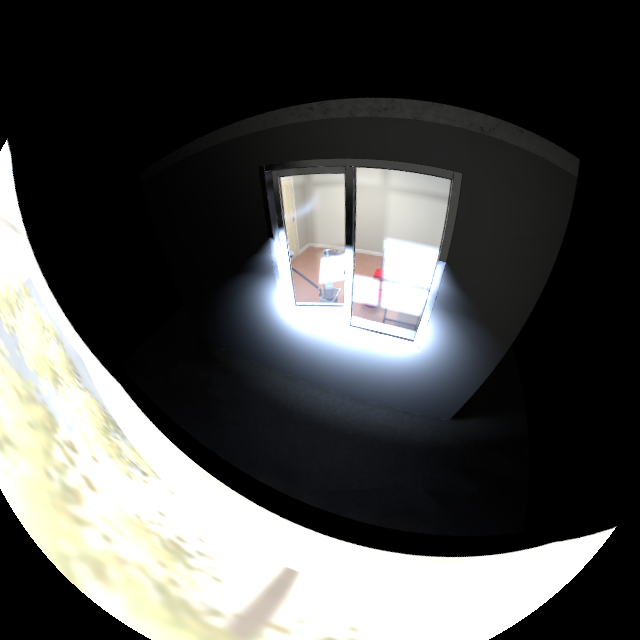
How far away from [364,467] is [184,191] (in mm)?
3188

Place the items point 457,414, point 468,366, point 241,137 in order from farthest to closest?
1. point 457,414
2. point 468,366
3. point 241,137

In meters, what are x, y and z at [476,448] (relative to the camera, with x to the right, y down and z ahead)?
(1.797, 1.475, 1.738)

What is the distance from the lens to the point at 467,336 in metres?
1.352

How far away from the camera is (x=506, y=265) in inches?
36.77

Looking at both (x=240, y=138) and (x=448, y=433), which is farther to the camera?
(x=448, y=433)

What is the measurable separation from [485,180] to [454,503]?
8.825 feet

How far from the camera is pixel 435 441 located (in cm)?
192.1

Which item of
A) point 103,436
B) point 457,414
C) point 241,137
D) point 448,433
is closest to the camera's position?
point 103,436

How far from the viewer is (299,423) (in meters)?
2.244

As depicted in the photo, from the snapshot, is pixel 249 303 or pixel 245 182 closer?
pixel 245 182

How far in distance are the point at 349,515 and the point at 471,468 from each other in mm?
1402

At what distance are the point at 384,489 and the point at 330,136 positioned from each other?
9.257 ft

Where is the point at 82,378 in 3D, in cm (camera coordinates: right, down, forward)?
(-161.6, 39.8, 80.2)

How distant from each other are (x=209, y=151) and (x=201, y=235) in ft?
2.715

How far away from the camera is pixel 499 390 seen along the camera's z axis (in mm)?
2233

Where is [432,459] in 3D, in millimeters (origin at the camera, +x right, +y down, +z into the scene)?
(1196, 1483, 1771)

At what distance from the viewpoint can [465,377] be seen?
5.216 feet

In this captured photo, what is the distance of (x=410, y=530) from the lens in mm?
1232

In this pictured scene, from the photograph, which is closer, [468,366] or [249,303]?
[468,366]

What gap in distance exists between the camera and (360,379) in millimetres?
2187

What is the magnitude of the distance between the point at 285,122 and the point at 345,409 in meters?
2.682

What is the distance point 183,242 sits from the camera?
194.6 cm
